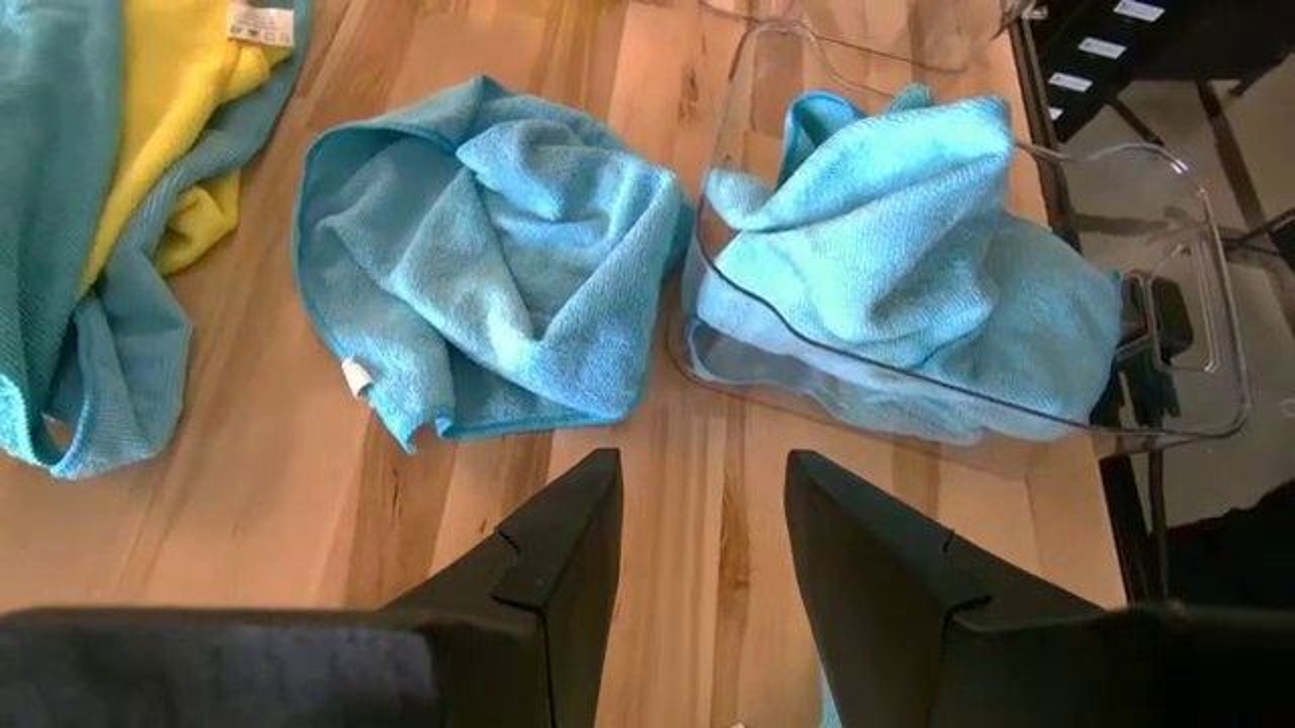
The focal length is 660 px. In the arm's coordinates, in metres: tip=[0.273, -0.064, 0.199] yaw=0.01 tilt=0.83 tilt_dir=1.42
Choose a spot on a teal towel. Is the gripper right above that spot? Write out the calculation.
Teal towel: pixel (61, 33)
Spot straight below the gripper: (595, 619)
Offset right in the picture ≈ -0.262 m
Offset up in the picture ≈ 0.239 m
Picture right, in the arm's axes = (cos(yaw), sin(yaw)) = (cos(0.01), sin(0.01)) = (1.000, 0.010)
Picture up, in the arm's axes = (-sin(yaw), cos(yaw)) = (-0.010, 1.000)
Move = offset right * picture right + offset up * picture up = -0.262 * (1.000, 0.010) + 0.239 * (-0.010, 1.000) = (-0.264, 0.236) m
Target = tip + move = (0.273, -0.064) + (-0.264, 0.236) = (0.009, 0.172) m
Length of the move = sqrt((-0.264)^2 + 0.236^2) = 0.354 m
Lined up (within 0.02 m)? 0.354 >= 0.02, so no
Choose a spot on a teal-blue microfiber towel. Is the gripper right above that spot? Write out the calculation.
Teal-blue microfiber towel: pixel (492, 231)
Spot straight below the gripper: (595, 619)
Offset right in the picture ≈ -0.065 m
Offset up in the picture ≈ 0.189 m
Picture right, in the arm's axes = (cos(yaw), sin(yaw)) = (cos(0.01), sin(0.01)) = (1.000, 0.010)
Picture up, in the arm's axes = (-sin(yaw), cos(yaw)) = (-0.010, 1.000)
Move = offset right * picture right + offset up * picture up = -0.065 * (1.000, 0.010) + 0.189 * (-0.010, 1.000) = (-0.067, 0.188) m
Target = tip + move = (0.273, -0.064) + (-0.067, 0.188) = (0.206, 0.124) m
Length of the move = sqrt((-0.067)^2 + 0.188^2) = 0.200 m
Lined up (within 0.02 m)? 0.200 >= 0.02, so no
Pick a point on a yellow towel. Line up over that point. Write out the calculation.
Yellow towel: pixel (195, 69)
Spot straight below the gripper: (595, 619)
Offset right in the picture ≈ -0.220 m
Offset up in the picture ≈ 0.254 m
Picture right, in the arm's axes = (cos(yaw), sin(yaw)) = (cos(0.01), sin(0.01)) = (1.000, 0.010)
Picture up, in the arm's axes = (-sin(yaw), cos(yaw)) = (-0.010, 1.000)
Move = offset right * picture right + offset up * picture up = -0.220 * (1.000, 0.010) + 0.254 * (-0.010, 1.000) = (-0.223, 0.252) m
Target = tip + move = (0.273, -0.064) + (-0.223, 0.252) = (0.050, 0.188) m
Length of the move = sqrt((-0.223)^2 + 0.252^2) = 0.337 m
Already lined up (within 0.02 m)? 0.337 >= 0.02, so no
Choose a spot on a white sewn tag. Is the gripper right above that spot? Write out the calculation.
White sewn tag: pixel (249, 29)
Spot straight below the gripper: (595, 619)
Offset right in the picture ≈ -0.204 m
Offset up in the picture ≈ 0.289 m
Picture right, in the arm's axes = (cos(yaw), sin(yaw)) = (cos(0.01), sin(0.01)) = (1.000, 0.010)
Picture up, in the arm's axes = (-sin(yaw), cos(yaw)) = (-0.010, 1.000)
Move = offset right * picture right + offset up * picture up = -0.204 * (1.000, 0.010) + 0.289 * (-0.010, 1.000) = (-0.207, 0.287) m
Target = tip + move = (0.273, -0.064) + (-0.207, 0.287) = (0.066, 0.223) m
Length of the move = sqrt((-0.207)^2 + 0.287^2) = 0.354 m
Lined up (within 0.02 m)? 0.354 >= 0.02, so no
